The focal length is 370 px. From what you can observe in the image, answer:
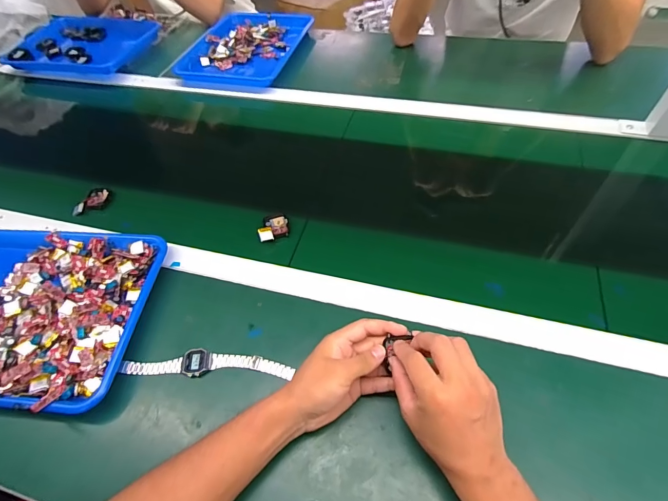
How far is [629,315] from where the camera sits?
0.458m

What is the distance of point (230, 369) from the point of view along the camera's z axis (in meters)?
0.443

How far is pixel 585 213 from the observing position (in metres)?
0.806

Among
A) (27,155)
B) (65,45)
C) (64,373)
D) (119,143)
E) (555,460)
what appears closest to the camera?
(555,460)

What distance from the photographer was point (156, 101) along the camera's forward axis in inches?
41.33

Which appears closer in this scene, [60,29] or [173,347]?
[173,347]

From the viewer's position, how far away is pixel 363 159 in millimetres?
1365

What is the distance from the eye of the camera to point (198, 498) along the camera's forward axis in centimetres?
31.8

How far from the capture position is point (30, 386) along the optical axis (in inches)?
16.30

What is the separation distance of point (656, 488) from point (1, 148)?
1.760m

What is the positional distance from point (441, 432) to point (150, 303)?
14.89 inches

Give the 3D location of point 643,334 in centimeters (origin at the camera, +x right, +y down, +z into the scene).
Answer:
(36.0, 9.9, 43.8)

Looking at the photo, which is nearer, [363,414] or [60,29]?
[363,414]

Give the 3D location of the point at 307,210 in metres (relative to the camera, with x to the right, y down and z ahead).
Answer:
(-0.109, -0.156, 1.498)

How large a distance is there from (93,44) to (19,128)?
1.209 feet

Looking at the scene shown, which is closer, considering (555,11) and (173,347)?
(173,347)

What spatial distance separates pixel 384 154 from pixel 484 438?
3.750 ft

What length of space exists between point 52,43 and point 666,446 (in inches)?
53.22

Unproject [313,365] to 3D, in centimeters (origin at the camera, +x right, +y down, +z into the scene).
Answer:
(-2.0, 11.4, 36.6)

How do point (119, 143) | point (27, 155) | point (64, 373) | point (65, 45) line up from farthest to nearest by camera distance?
1. point (119, 143)
2. point (27, 155)
3. point (65, 45)
4. point (64, 373)

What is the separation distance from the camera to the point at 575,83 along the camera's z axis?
2.584ft

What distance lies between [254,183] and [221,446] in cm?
122.7

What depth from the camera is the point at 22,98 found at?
41.07 inches
